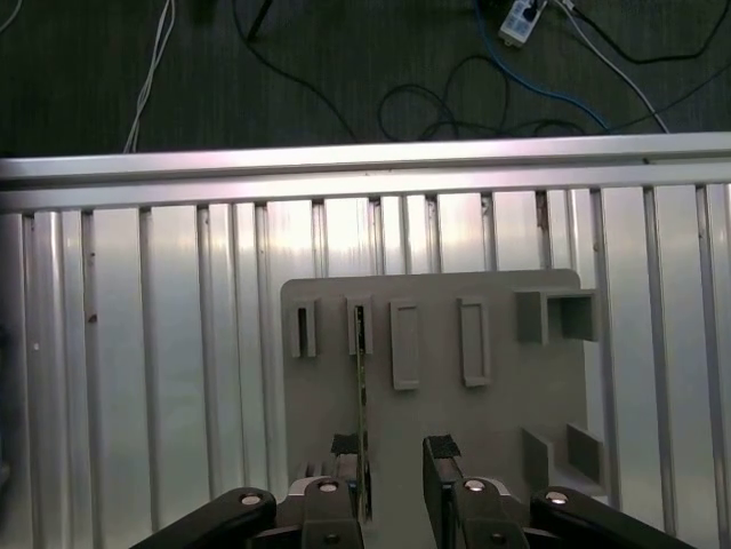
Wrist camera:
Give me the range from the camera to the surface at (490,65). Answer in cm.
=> 118 cm.
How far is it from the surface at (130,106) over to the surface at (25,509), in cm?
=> 109 cm.
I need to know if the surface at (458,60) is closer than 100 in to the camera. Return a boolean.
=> True
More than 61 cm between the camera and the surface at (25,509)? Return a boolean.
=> False
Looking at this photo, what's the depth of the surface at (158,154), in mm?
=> 311 mm.
